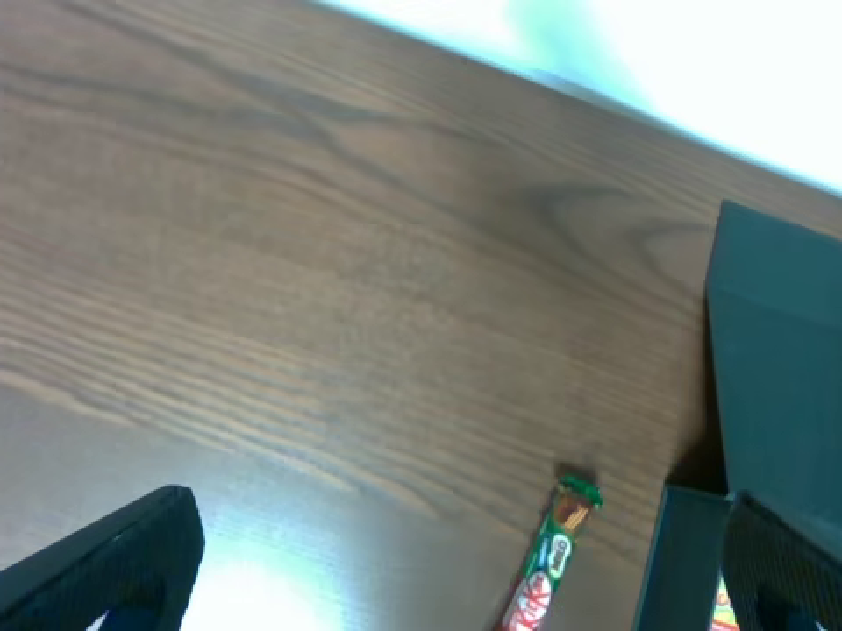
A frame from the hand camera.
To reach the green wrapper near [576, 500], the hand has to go right.
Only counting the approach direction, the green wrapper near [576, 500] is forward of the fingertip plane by 23cm.
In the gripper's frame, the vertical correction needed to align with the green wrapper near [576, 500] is 22cm down.
